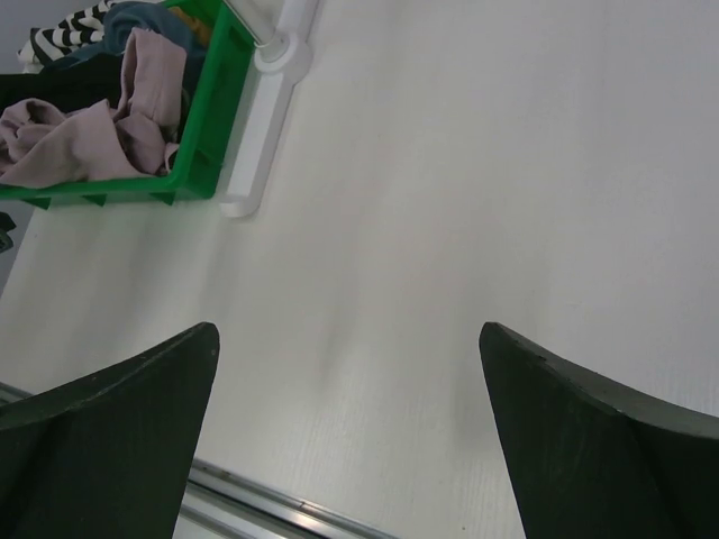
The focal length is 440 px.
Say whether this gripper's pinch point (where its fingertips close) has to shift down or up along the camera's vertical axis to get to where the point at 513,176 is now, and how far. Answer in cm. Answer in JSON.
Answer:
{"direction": "up", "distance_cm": 9.4}

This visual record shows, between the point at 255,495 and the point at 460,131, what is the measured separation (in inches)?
13.46

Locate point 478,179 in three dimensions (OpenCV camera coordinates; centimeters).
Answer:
(9.3, -7.4, 34.6)

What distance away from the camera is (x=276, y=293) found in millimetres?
400

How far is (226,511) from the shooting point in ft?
1.181

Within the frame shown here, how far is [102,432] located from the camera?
0.081 meters

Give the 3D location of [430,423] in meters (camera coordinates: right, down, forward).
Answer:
(0.050, 0.106, 0.309)

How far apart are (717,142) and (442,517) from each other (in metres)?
0.303

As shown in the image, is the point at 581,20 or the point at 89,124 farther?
the point at 89,124

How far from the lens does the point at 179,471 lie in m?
0.116

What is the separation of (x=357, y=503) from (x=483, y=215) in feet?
0.762

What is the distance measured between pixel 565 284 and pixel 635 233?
55mm

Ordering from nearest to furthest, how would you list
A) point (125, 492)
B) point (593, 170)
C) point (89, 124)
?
point (125, 492) → point (593, 170) → point (89, 124)

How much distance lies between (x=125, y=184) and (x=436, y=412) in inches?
14.73

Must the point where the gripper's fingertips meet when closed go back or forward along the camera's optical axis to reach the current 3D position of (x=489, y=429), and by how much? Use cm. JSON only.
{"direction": "forward", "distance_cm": 14.3}

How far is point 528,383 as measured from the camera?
110 mm

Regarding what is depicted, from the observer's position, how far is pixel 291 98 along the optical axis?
1.524 feet

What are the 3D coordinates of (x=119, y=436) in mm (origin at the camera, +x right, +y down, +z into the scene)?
(-48, 32, 87)

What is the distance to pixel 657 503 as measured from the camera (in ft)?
0.210

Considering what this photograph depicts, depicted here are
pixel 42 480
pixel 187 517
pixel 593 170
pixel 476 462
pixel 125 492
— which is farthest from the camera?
pixel 187 517

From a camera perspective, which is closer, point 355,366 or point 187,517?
point 355,366

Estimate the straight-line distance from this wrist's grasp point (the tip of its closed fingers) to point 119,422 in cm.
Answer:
7.7

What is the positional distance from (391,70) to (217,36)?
0.617 feet

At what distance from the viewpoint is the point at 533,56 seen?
1.165ft

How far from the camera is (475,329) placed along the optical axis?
1.031 ft

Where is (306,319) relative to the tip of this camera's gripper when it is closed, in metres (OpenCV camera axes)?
(-0.042, 0.019, 0.229)

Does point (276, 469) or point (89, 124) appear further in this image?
point (89, 124)
